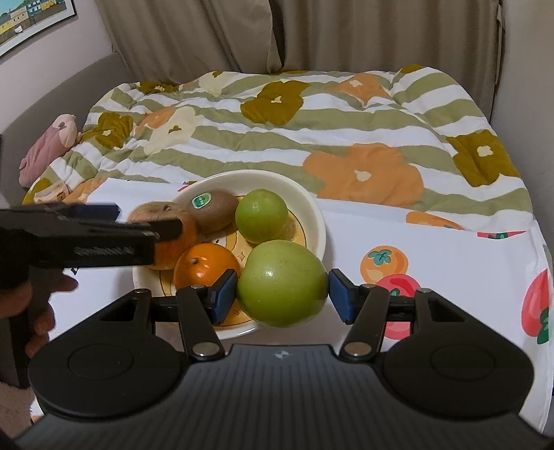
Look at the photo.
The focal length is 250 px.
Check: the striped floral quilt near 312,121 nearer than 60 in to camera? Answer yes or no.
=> Yes.
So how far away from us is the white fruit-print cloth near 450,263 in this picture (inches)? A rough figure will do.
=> Around 8 in.
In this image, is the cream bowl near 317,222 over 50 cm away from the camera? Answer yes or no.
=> No.
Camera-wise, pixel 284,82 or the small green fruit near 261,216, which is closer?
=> The small green fruit near 261,216.
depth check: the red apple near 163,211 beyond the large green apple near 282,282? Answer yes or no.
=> Yes.
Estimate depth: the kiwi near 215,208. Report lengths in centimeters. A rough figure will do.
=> Around 26 cm.
